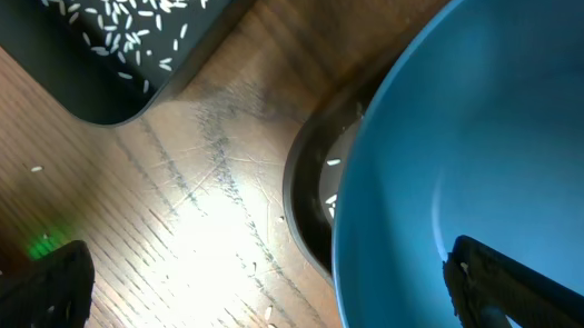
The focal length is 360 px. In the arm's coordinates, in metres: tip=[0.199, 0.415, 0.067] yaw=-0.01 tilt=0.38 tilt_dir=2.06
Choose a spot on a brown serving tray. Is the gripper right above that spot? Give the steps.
Brown serving tray: at (307, 197)
Where the gripper would land: (291, 206)
Offset right in the picture ≈ 0.006 m
Offset up in the picture ≈ 0.003 m
Picture right, in the arm's axes = (cos(yaw), sin(yaw)) = (cos(-0.01), sin(-0.01)) = (1.000, -0.010)
Picture up, in the arm's axes = (-sin(yaw), cos(yaw)) = (0.010, 1.000)
Move = offset right × picture right + offset up × picture up = 0.006 × (1.000, -0.010) + 0.003 × (0.010, 1.000) = (0.006, 0.003) m
Goal = tip + move = (0.199, 0.415) + (0.006, 0.003) = (0.205, 0.418) m
Length of the move = √(0.006² + 0.003²) = 0.007 m
Lined up (within 0.02 m)? 0.007 < 0.02, so yes
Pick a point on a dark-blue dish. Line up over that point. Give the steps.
Dark-blue dish: at (490, 108)
Where the gripper would land: (291, 206)
Offset right in the picture ≈ 0.079 m
Offset up in the picture ≈ 0.043 m
Picture right, in the arm's axes = (cos(yaw), sin(yaw)) = (cos(-0.01), sin(-0.01)) = (1.000, -0.010)
Picture up, in the arm's axes = (-sin(yaw), cos(yaw)) = (0.010, 1.000)
Move = offset right × picture right + offset up × picture up = 0.079 × (1.000, -0.010) + 0.043 × (0.010, 1.000) = (0.079, 0.042) m
Goal = tip + move = (0.199, 0.415) + (0.079, 0.042) = (0.278, 0.457) m
Length of the move = √(0.079² + 0.042²) = 0.089 m
Lined up already (within 0.02 m)? 0.089 ≥ 0.02, so no
